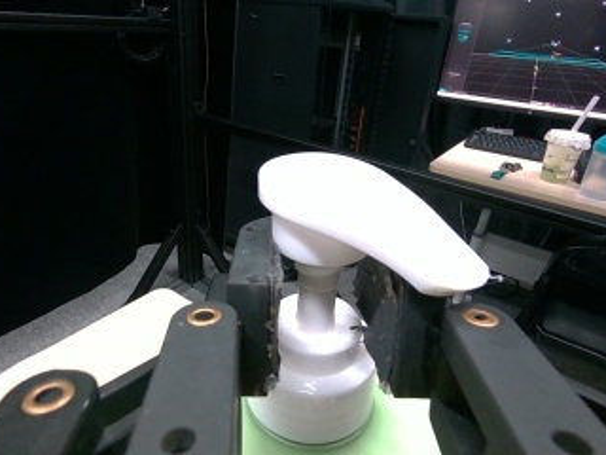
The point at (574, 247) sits 0.91 meters from the camera.
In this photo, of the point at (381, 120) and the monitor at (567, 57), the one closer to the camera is the monitor at (567, 57).
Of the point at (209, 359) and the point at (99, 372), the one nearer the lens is the point at (209, 359).
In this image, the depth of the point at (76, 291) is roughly 1.51 meters.
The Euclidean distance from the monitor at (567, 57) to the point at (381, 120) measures 0.72 meters.
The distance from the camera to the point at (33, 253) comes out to 1.31 meters.
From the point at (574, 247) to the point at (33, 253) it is 1.53 meters.
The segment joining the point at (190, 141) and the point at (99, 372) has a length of 1.04 meters.
